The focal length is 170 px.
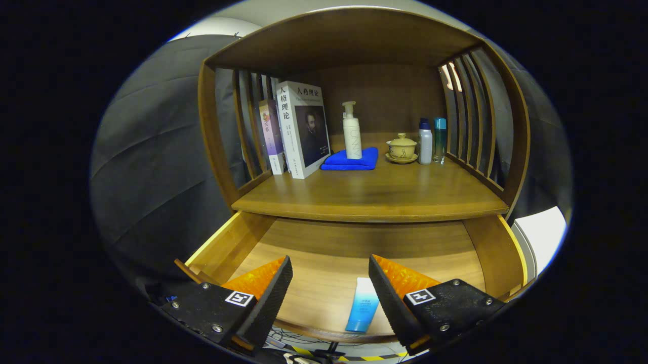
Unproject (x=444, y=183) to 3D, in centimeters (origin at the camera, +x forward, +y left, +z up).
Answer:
(27.3, -23.1, 1.2)

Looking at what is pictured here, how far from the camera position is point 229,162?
78.2 centimetres

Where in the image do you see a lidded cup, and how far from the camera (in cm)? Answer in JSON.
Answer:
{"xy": [402, 148], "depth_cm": 37.3}

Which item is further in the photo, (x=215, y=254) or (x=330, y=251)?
(x=330, y=251)

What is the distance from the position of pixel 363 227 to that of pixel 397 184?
5.54 inches

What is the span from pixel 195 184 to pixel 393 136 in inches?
34.99

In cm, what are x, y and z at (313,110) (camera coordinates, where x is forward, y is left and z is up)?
(39.0, 3.8, 23.4)

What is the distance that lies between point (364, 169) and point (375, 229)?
16.5 centimetres

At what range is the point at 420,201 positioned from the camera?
230mm

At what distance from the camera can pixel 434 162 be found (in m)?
0.385

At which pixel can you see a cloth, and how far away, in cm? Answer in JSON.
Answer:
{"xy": [348, 163], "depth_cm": 40.5}

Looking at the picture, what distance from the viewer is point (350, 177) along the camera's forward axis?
35.8 cm

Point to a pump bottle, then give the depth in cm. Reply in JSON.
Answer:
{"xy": [351, 135], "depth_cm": 41.5}

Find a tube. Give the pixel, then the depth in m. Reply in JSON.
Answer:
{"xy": [363, 305], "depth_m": 0.186}

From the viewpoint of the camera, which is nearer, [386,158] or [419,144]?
[419,144]

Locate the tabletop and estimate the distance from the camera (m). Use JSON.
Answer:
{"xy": [374, 194], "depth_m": 0.273}

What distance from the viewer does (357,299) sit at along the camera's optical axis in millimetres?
198

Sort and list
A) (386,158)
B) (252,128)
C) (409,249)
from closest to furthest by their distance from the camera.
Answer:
(409,249) → (252,128) → (386,158)

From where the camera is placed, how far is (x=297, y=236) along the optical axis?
1.178 feet

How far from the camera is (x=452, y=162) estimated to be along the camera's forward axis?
14.52 inches

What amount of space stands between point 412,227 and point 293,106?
0.408 metres

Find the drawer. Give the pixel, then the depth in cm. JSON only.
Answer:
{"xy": [354, 253], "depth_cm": 29.7}

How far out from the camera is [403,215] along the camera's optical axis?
208 millimetres
